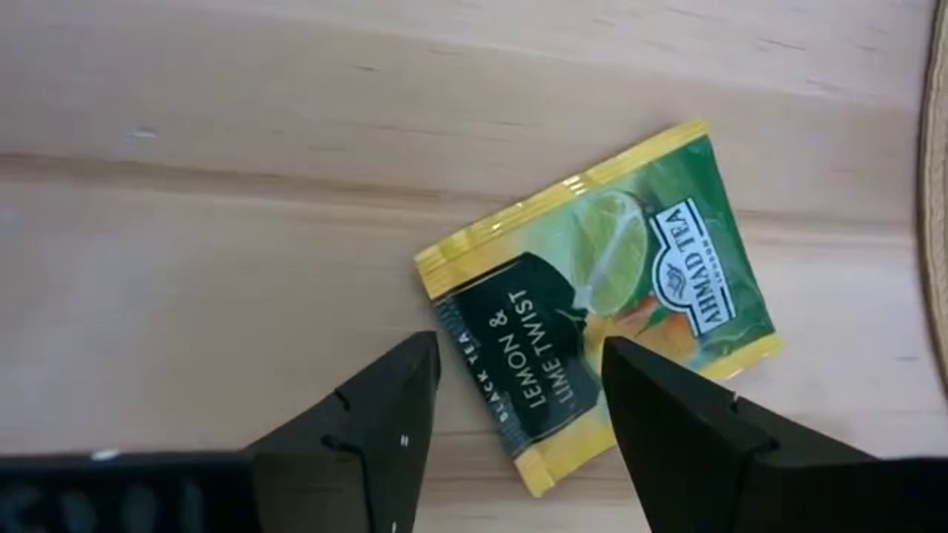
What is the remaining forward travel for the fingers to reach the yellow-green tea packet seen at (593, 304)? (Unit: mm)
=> 10 mm.
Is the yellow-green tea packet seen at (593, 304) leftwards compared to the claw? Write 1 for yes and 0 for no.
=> 0
